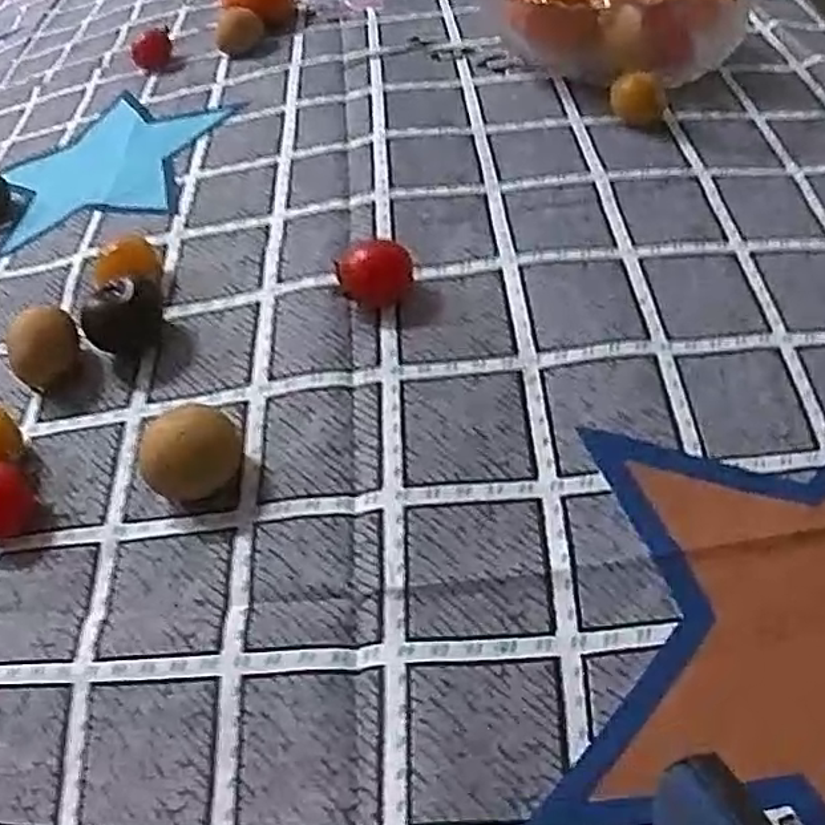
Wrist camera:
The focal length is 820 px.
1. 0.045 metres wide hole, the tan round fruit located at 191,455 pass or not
yep
